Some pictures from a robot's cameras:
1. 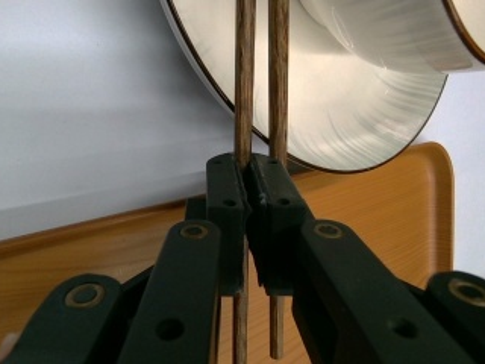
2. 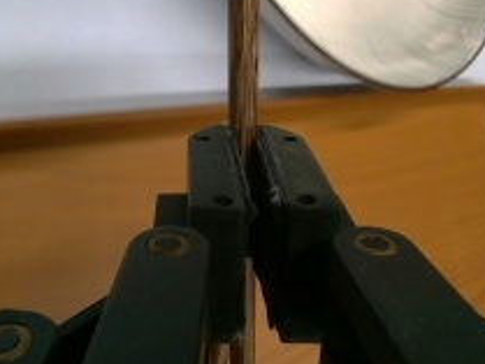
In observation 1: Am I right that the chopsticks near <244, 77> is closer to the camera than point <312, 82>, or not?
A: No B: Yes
B
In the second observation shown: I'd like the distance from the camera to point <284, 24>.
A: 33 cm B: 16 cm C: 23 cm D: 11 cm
B
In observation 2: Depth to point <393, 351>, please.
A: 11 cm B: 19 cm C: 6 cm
C
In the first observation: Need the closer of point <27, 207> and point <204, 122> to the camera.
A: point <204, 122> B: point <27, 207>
B
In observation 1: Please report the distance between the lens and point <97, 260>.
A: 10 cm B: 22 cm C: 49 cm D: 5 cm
A
